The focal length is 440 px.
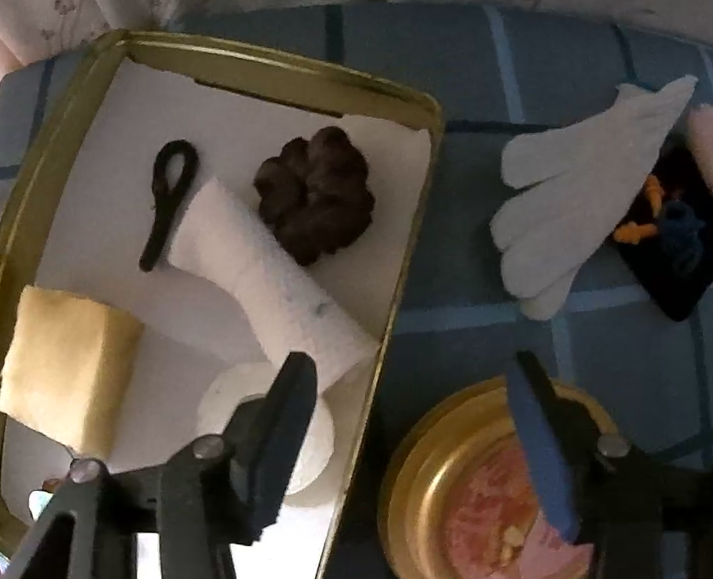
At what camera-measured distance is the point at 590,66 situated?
0.235 metres

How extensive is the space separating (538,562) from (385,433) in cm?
9.5

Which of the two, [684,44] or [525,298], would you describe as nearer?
[525,298]

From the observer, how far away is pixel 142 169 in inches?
8.23

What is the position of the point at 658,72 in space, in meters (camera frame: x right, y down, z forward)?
(0.222, -0.160, 0.238)

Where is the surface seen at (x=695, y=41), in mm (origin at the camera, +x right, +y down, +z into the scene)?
(290, -213, 247)

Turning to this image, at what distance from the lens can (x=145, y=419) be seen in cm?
19.3

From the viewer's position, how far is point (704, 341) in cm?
21.3

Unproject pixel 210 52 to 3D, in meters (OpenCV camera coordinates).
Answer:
(-0.079, -0.119, 0.193)

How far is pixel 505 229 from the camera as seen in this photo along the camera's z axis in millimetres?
201

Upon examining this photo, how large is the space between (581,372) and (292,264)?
15.9 centimetres

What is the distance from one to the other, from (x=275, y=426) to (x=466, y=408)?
10.3cm

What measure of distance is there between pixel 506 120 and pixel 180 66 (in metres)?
0.190

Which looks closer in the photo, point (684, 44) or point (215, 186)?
point (215, 186)

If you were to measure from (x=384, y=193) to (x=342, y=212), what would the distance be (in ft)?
0.105

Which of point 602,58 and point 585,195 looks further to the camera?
point 602,58

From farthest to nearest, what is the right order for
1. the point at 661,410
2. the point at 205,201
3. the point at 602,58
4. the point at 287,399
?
the point at 602,58 → the point at 661,410 → the point at 205,201 → the point at 287,399

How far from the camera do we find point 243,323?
201 millimetres

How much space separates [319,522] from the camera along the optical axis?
0.188 m

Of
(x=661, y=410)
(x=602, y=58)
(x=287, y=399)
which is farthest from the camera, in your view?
(x=602, y=58)

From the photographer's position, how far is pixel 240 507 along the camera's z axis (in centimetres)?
7.3

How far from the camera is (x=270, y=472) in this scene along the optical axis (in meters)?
0.081

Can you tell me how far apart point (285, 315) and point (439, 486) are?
0.087 meters
